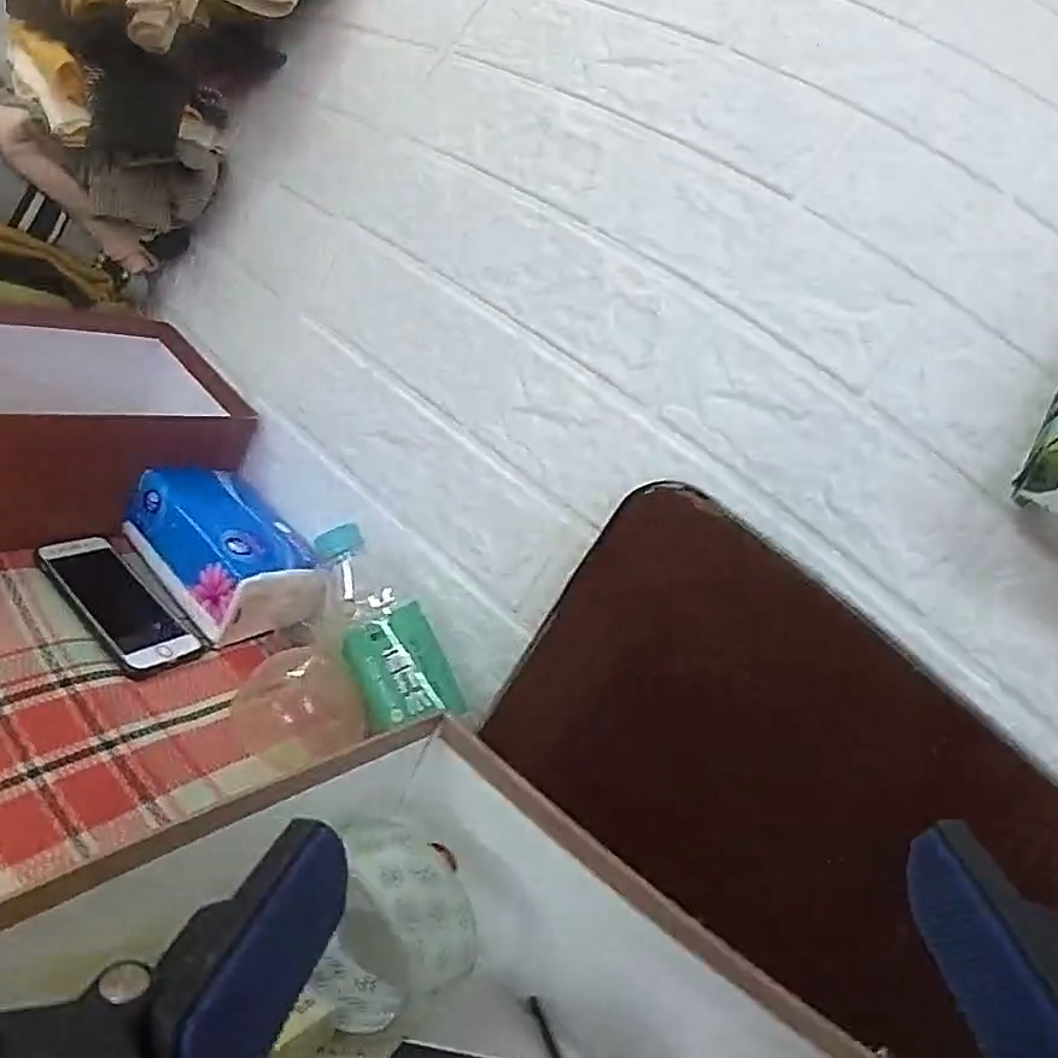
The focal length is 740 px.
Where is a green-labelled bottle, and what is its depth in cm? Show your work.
Location: (387, 644)
Endpoints: (340, 640), (422, 610)
Span in pixels = √((422 - 340)² + (640 - 610)²) = 87 px
Actual span ≈ 5.3 cm
Depth = focal length × actual span / span in pixels = 740 × 5.3 / 87 = 45.1 cm
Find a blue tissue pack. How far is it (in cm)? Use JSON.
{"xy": [212, 536], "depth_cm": 43.2}
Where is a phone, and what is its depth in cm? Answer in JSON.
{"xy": [118, 602], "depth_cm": 40.2}
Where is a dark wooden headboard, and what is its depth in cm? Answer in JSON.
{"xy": [785, 741], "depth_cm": 39.8}
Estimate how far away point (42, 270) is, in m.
0.418
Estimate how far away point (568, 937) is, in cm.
32.3
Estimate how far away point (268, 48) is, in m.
0.454
